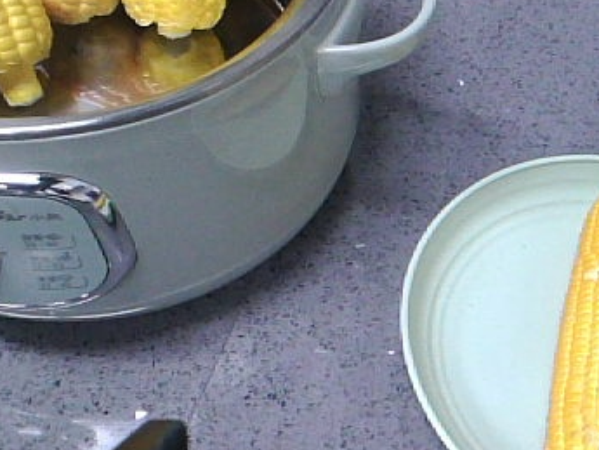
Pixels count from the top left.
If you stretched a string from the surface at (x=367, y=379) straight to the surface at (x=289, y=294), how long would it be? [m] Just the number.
0.058
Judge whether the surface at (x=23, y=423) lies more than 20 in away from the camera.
no
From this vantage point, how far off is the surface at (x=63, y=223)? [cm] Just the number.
31.2
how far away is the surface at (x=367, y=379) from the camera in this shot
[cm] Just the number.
38.2
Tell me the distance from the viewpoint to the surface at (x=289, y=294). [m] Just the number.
0.410
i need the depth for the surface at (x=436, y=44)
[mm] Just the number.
512
